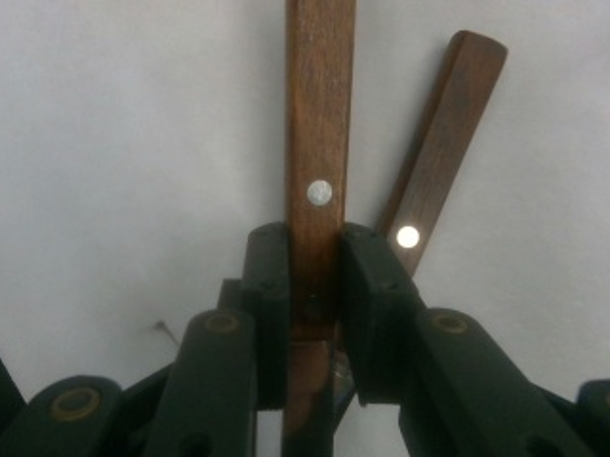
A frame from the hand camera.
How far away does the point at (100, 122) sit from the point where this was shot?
Approximately 0.116 m.
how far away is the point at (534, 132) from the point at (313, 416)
Approximately 0.109 m.
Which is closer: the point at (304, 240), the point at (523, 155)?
The point at (304, 240).
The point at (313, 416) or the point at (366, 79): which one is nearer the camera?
The point at (313, 416).
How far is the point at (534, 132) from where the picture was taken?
Approximately 0.135 m.
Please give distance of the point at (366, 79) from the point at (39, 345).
Approximately 0.126 m.
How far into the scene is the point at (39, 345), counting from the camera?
Approximately 0.116 m.
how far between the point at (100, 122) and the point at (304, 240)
Approximately 0.074 m.
